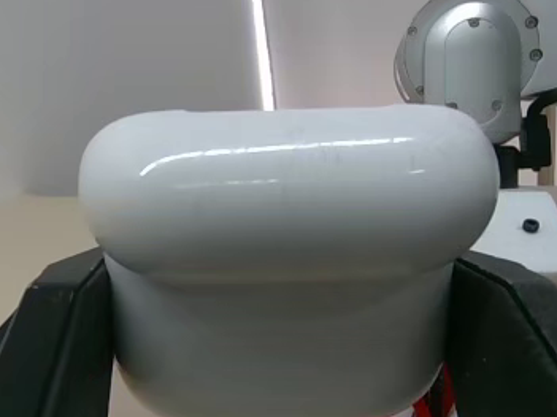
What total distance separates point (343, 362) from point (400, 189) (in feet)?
0.095

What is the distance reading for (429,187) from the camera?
0.075 m

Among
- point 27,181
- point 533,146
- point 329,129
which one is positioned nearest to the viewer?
point 329,129

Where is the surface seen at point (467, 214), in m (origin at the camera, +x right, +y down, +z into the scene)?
(0.022, 0.001, 0.077)

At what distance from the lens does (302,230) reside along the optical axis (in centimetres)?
7.4

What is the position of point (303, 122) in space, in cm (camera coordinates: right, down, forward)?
(0.3, -1.1, 7.8)

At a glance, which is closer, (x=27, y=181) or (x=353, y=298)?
(x=353, y=298)

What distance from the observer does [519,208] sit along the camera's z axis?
24.8 cm

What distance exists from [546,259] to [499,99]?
0.293ft

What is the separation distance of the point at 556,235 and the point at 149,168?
0.640 ft

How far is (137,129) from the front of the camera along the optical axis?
0.077 m

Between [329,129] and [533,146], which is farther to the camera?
[533,146]

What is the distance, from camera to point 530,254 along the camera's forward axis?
0.733 feet

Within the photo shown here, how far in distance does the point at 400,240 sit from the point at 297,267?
13mm

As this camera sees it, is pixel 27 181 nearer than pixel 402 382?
No

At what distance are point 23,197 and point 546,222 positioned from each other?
82.5 cm

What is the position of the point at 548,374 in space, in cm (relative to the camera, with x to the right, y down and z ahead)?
(2.8, 1.8, 6.7)

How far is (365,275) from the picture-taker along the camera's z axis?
0.081 metres

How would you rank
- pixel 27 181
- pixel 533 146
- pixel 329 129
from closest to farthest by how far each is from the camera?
pixel 329 129
pixel 533 146
pixel 27 181

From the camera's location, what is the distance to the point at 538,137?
29.7cm

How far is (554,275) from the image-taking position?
8.49 inches

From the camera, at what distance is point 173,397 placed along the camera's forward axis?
9.0 cm
